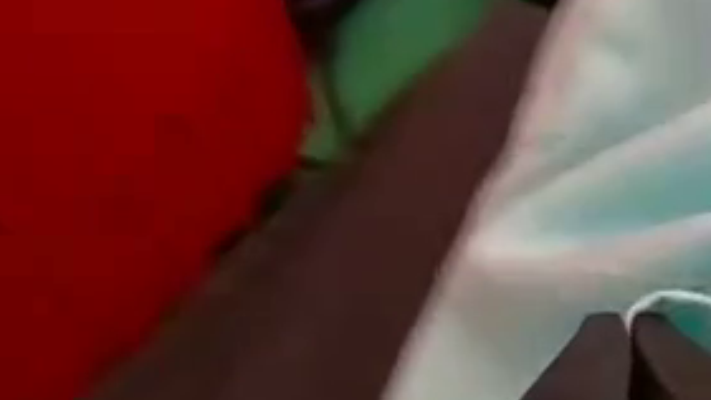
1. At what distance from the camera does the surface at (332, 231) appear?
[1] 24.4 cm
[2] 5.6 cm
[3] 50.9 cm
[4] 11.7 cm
1
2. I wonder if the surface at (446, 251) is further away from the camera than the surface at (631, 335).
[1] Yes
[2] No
1
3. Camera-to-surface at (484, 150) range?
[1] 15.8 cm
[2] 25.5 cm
2
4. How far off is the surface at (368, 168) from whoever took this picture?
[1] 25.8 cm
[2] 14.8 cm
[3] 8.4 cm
1
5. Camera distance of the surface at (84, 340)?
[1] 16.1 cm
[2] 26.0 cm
2
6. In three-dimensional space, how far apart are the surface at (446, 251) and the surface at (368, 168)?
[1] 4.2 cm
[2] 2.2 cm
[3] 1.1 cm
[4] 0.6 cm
1
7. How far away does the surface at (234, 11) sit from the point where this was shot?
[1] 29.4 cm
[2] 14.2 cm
1
